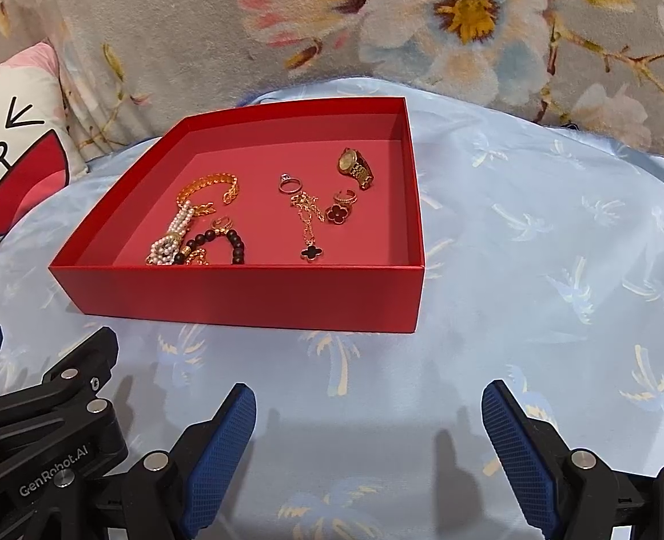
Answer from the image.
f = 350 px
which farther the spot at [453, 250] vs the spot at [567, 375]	The spot at [453, 250].
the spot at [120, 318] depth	0.210 meters.
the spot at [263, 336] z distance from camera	0.189 meters.
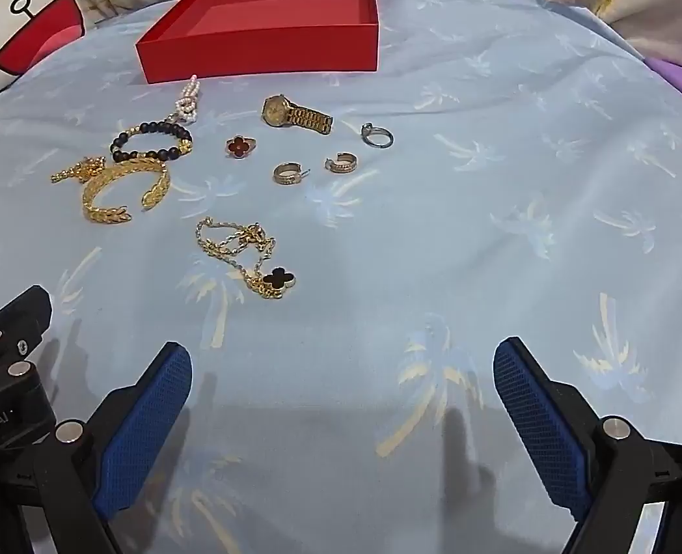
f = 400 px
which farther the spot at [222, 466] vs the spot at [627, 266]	The spot at [627, 266].
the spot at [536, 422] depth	0.086 meters.
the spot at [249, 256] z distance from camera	0.190 meters.
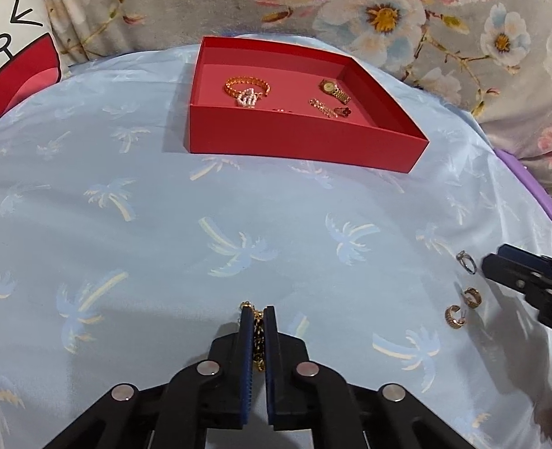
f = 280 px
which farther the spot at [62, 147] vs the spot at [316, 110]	The spot at [316, 110].
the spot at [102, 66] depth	0.345 meters.
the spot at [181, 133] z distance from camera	0.254 meters.
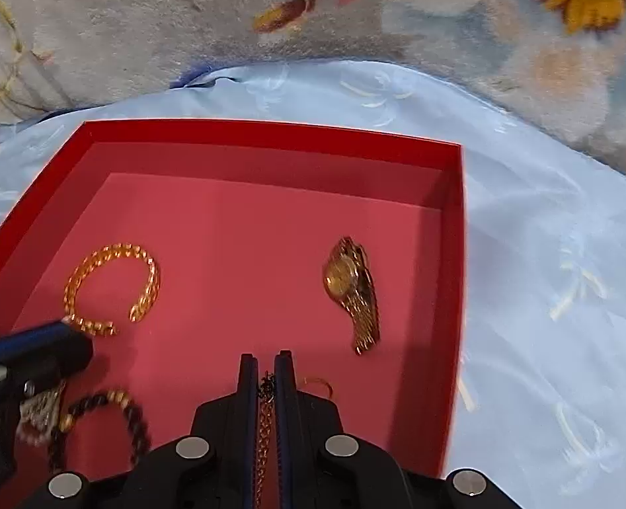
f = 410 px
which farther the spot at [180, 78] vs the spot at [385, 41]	The spot at [180, 78].
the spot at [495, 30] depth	0.208 meters.
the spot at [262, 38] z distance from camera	0.268 meters.
